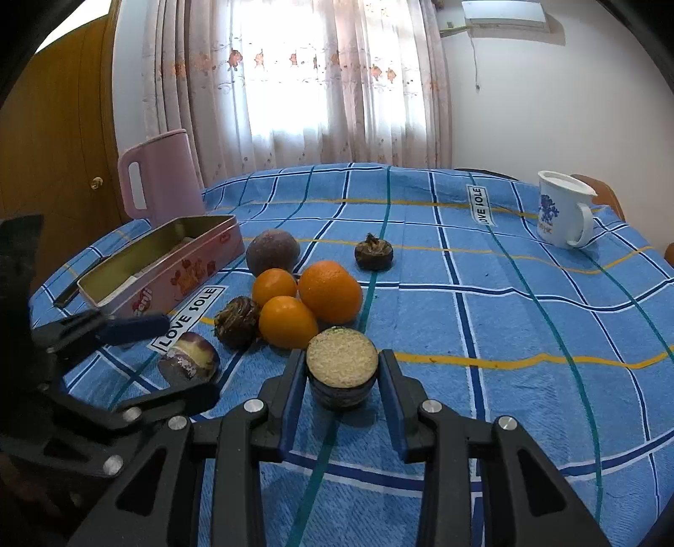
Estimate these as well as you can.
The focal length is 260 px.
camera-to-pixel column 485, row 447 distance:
6.1 centimetres
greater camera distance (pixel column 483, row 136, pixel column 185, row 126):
pixel column 483, row 136
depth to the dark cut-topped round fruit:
10.8 centimetres
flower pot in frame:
no
